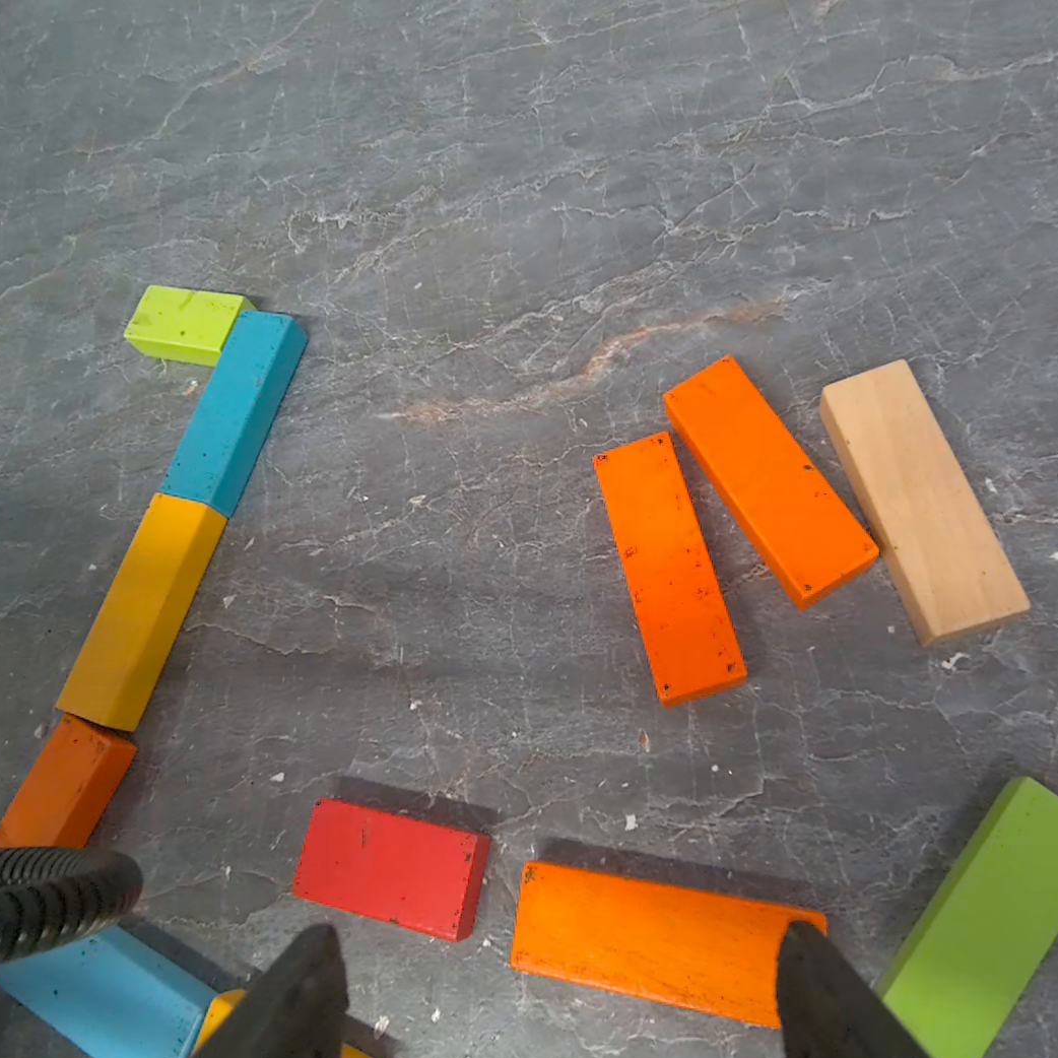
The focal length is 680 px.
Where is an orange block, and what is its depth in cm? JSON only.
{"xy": [804, 530], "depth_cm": 22.8}
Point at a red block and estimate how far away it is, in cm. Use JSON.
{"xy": [398, 869], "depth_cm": 22.2}
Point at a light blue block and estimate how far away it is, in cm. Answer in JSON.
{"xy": [249, 383], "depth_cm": 30.6}
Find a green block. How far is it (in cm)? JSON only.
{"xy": [953, 983], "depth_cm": 18.1}
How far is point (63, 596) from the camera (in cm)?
31.1
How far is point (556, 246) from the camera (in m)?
0.311
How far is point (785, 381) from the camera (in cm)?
26.4
